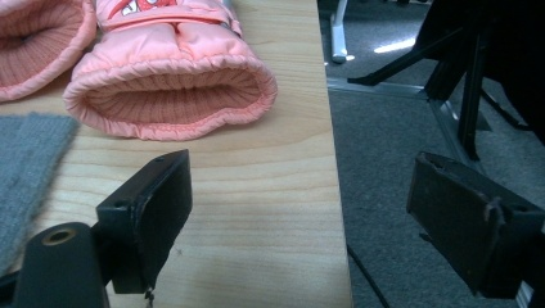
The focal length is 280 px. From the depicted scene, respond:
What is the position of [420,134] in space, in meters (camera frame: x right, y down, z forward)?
(0.574, -0.075, 1.073)

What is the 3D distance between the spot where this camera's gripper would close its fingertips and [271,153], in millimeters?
43

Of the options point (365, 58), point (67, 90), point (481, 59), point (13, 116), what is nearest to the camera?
point (67, 90)

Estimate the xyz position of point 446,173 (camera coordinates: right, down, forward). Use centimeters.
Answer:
(4.8, 0.6, 7.7)

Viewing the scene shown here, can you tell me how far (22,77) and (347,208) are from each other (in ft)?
2.615

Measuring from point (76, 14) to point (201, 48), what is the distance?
10.2 centimetres

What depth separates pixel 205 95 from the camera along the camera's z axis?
147 millimetres

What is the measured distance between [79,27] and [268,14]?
0.540ft

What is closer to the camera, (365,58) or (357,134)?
(357,134)

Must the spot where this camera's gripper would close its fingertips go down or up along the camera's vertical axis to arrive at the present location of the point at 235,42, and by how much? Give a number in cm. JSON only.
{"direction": "up", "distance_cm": 5.9}

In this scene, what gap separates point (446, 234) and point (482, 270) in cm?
1.3

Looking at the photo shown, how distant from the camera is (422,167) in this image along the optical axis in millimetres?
85

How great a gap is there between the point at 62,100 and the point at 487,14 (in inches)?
49.69

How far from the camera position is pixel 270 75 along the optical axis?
0.140 metres

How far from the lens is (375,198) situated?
0.866m

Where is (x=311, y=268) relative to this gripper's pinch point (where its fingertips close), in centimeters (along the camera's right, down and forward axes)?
(0.7, 4.1, 0.2)

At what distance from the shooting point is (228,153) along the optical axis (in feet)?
0.499

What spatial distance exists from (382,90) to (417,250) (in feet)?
2.384

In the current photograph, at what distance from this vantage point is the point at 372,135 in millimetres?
1045

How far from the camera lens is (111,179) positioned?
0.450 feet

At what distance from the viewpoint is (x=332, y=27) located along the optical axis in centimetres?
155.5

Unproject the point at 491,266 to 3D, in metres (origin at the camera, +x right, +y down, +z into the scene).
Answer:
(0.050, 0.026, 0.063)

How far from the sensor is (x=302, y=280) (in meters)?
0.111

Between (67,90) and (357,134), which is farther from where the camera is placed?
(357,134)

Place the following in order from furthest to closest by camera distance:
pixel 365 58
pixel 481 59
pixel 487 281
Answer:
pixel 365 58 > pixel 481 59 > pixel 487 281

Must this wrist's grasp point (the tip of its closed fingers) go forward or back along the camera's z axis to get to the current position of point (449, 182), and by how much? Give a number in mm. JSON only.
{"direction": "back", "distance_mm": 38}

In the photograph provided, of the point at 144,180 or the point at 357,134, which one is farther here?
the point at 357,134
